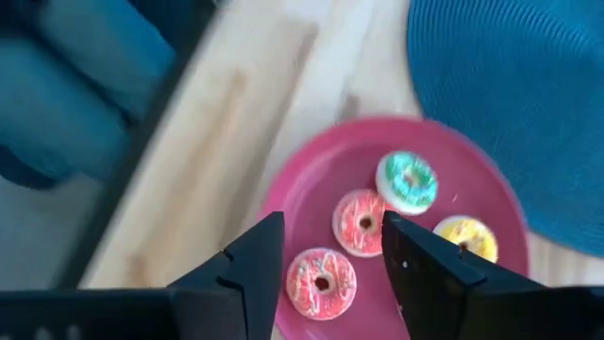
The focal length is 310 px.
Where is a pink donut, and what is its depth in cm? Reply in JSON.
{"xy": [321, 278], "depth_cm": 20.4}
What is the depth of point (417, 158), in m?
0.225
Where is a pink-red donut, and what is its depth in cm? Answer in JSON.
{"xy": [359, 222], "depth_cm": 21.2}
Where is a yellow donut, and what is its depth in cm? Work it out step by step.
Position in the image: (464, 235)
Opposite edges: (443, 220), (497, 247)
Apparent span = √((497 - 443)² + (247 - 220)²) = 60 px
Physical span ≈ 4.1 cm
Distance from the camera = focal length · physical span / apparent span = 310 · 4.1 / 60 = 21.2 cm
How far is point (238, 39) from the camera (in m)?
0.269
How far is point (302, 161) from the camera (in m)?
0.230
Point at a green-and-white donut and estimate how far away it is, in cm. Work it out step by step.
Position in the image: (407, 182)
Opposite edges: (381, 159), (431, 204)
Apparent span = √((431 - 381)² + (204 - 159)²) = 67 px
Physical span ≈ 4.7 cm
Distance from the camera = focal length · physical span / apparent span = 310 · 4.7 / 67 = 21.7 cm
